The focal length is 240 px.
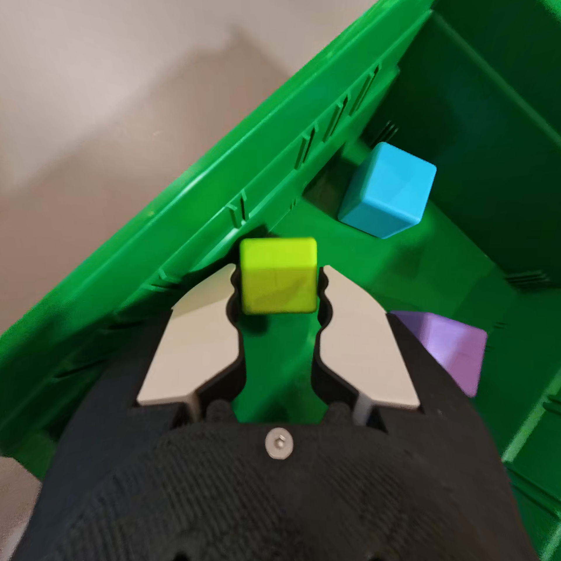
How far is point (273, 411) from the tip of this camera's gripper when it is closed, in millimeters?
101

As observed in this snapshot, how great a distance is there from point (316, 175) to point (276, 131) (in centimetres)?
8.7

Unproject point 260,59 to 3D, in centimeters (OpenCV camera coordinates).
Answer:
(-1.6, -17.7, 18.8)

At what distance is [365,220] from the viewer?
0.163 meters

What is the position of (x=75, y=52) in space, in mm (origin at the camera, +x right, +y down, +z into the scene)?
(-149, -166, 171)

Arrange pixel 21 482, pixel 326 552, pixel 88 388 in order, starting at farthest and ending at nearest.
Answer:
pixel 21 482, pixel 88 388, pixel 326 552

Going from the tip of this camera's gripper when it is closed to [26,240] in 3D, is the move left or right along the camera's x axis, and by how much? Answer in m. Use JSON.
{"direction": "left", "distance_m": 0.170}

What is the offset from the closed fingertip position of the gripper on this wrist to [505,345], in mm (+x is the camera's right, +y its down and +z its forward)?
(165, 55, 27)

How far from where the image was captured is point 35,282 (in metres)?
0.157

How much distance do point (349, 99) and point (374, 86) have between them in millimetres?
39

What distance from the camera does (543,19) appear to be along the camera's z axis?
97 millimetres

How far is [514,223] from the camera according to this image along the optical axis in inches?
6.35

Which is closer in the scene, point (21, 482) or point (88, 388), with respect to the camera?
point (88, 388)

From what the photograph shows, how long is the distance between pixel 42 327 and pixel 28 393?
0.120 feet

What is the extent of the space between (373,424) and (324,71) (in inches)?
4.51

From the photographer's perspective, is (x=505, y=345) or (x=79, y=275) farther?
(x=505, y=345)

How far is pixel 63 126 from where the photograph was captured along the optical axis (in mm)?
167

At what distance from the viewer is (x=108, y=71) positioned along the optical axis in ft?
0.568

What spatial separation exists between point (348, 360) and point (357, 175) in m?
0.140

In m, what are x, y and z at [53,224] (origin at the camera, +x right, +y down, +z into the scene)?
(-0.155, -0.038, 0.161)

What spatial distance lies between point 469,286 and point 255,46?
259mm

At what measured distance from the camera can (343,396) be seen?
0.226 feet

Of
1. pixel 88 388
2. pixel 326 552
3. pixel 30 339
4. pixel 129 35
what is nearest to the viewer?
pixel 326 552

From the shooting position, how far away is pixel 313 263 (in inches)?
4.78

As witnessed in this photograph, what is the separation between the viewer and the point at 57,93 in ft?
0.550

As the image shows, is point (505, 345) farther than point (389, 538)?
Yes

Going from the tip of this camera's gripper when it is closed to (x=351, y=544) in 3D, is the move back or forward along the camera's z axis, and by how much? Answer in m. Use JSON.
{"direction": "back", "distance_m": 0.107}
